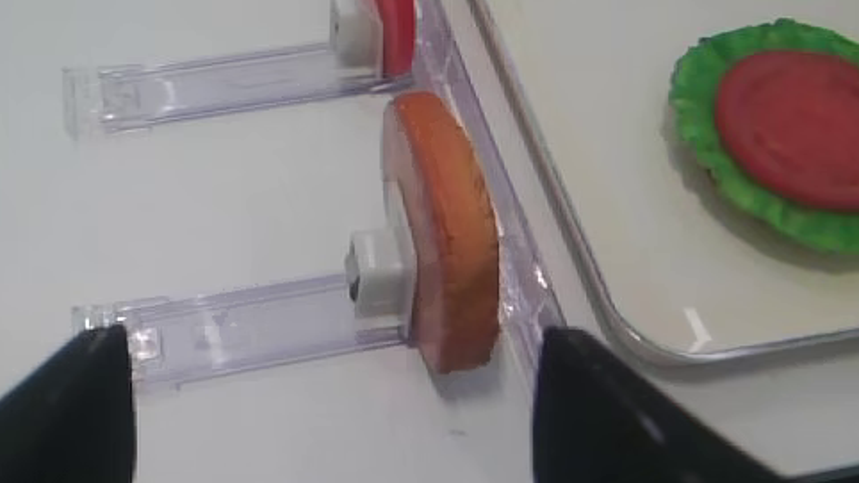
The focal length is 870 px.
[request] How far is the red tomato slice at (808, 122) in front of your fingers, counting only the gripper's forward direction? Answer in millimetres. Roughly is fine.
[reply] 238 mm
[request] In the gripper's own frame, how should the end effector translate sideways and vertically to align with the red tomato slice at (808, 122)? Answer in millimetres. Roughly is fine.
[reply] 198 mm right; 48 mm down
